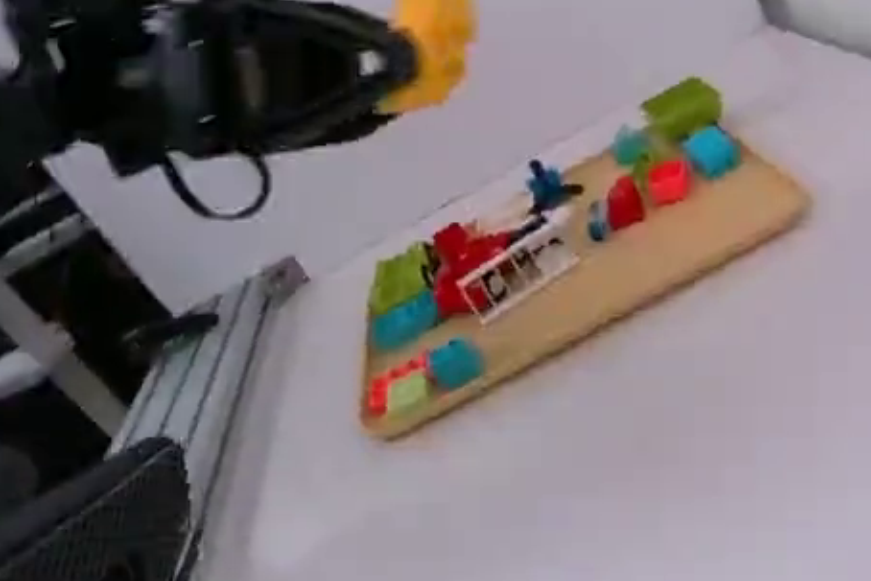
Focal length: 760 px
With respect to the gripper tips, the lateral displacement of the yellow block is 4.7 centimeters left.
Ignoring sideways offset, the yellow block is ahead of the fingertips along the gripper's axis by 24.7 centimeters.
